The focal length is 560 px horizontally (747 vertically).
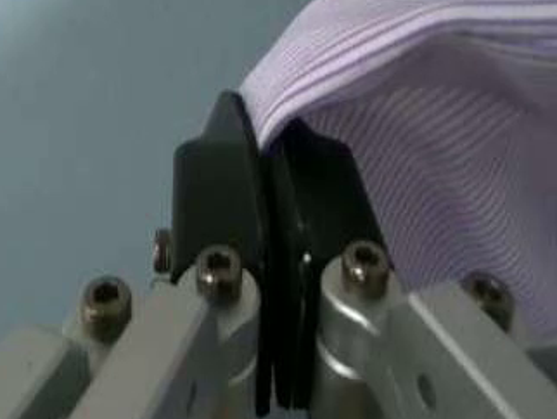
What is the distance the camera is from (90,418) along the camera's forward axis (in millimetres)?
68

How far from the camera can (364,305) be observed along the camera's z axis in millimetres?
97

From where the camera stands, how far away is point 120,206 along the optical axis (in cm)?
55.9

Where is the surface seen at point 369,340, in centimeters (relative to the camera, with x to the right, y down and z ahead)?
(1.4, 1.6, 9.7)

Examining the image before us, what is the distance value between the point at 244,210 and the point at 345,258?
0.022m

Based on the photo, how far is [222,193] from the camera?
0.113m

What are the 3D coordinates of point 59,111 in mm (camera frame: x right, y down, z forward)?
(-200, -66, 486)

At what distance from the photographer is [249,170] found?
0.390 ft

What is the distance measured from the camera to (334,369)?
10.2 centimetres

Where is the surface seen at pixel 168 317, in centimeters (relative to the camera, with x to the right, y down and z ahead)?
(-1.6, 1.2, 8.2)

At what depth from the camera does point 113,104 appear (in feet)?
1.578

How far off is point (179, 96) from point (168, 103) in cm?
1.1

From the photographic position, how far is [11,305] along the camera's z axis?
679 millimetres

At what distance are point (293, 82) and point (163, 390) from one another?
0.069 meters

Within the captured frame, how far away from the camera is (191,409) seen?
0.266 feet
